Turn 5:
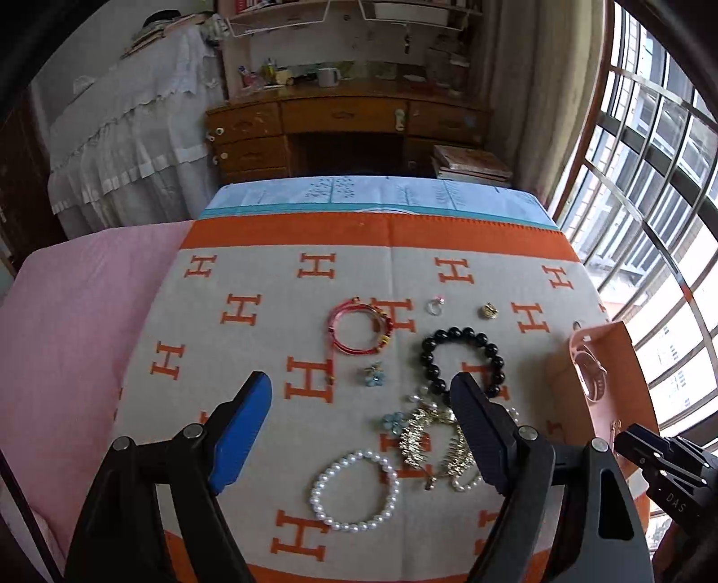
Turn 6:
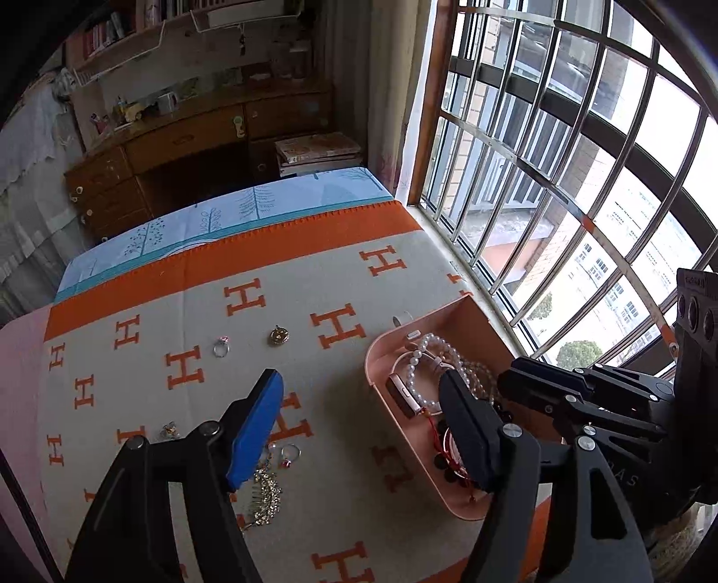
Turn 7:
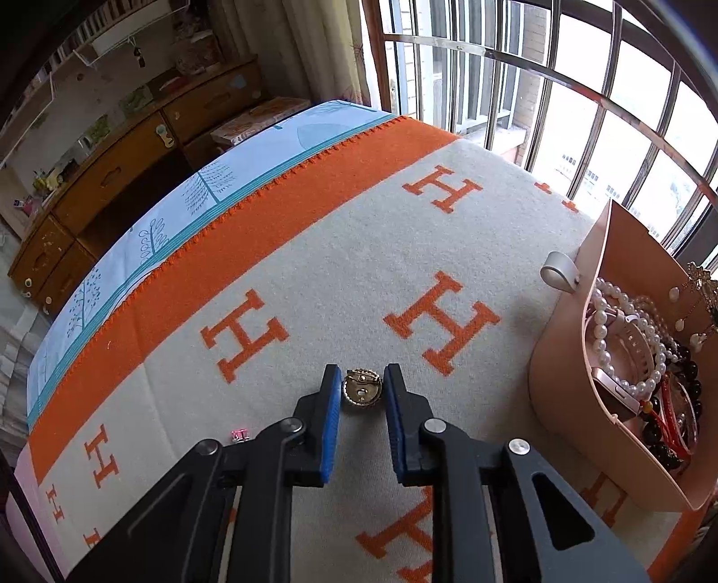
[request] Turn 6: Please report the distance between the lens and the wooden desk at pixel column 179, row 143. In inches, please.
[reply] 29.1 inches
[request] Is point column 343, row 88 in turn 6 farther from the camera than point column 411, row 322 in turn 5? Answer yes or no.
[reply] Yes
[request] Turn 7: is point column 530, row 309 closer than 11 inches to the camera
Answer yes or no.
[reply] Yes
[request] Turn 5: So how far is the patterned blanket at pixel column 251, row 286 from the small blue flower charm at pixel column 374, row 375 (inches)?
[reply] 7.4 inches
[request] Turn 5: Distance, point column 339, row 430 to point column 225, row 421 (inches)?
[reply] 6.6 inches
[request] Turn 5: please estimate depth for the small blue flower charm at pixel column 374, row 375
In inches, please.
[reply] 9.7 inches
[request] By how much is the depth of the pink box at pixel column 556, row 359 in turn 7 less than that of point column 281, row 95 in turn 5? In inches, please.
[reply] 29.7 inches
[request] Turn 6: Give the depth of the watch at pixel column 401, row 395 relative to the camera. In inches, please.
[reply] 8.7 inches
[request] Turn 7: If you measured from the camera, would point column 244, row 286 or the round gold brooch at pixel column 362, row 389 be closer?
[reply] The round gold brooch at pixel column 362, row 389
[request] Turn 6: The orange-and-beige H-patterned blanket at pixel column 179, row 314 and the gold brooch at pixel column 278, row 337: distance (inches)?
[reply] 5.4 inches
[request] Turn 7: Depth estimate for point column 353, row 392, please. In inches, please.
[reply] 5.0 inches
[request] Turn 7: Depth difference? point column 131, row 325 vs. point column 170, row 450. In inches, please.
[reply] 1.9 inches
